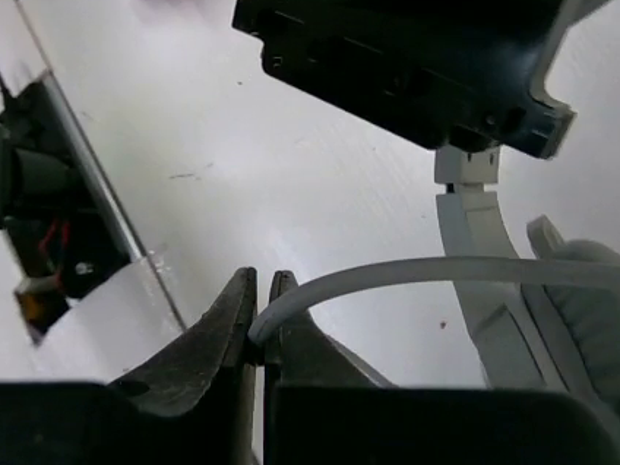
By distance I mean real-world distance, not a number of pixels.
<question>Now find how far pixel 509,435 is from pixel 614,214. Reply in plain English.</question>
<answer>Pixel 614,214 and pixel 509,435 sit about 14.1 in from each other.</answer>
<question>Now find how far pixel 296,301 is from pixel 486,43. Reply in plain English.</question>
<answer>Pixel 486,43 and pixel 296,301 sit about 2.3 in from each other.</answer>
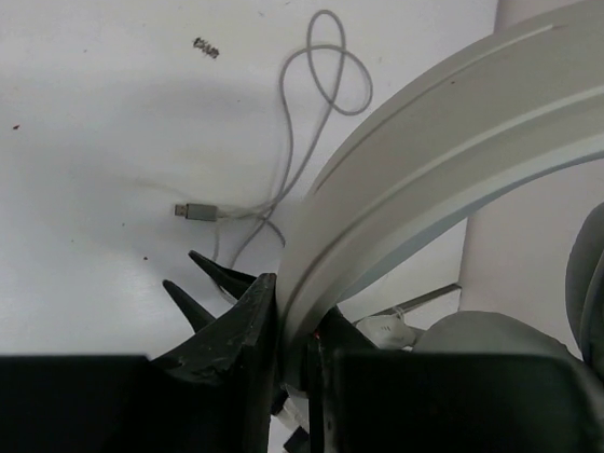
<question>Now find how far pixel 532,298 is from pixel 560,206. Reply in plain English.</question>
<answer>Pixel 560,206 and pixel 532,298 sit about 6.8 in from each other.</answer>
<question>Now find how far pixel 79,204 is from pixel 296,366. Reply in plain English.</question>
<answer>Pixel 296,366 and pixel 79,204 sit about 14.0 in from each other.</answer>
